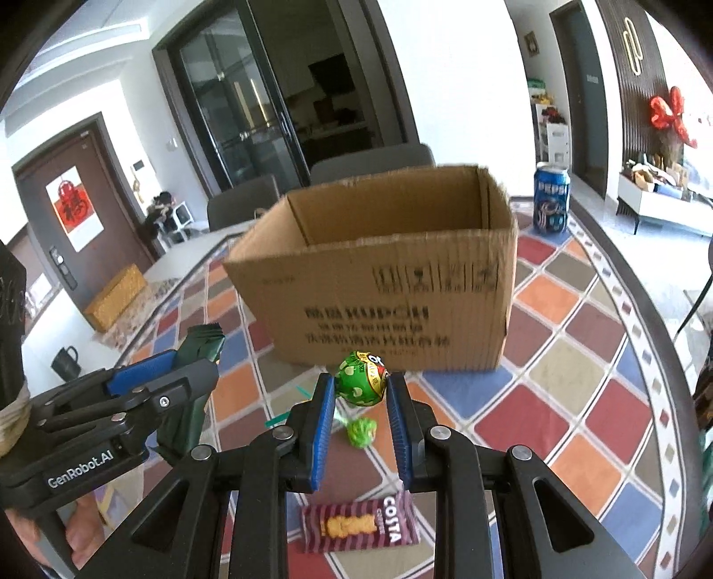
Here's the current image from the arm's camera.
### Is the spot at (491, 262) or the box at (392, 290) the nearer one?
the spot at (491, 262)

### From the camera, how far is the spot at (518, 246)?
36.1cm

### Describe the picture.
Robot grippers reach over a tiled-pattern table that holds an open cardboard box, a can, a snack packet and green-wrapped candy in a home interior.

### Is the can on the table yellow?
No, it's blue.

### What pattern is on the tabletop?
It has a multicolored pattern of diamond-shaped tiles with pale lines between them.

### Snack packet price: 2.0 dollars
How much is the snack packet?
2.0 dollars

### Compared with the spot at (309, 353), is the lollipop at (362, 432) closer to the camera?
yes

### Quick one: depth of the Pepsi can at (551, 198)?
31.6cm

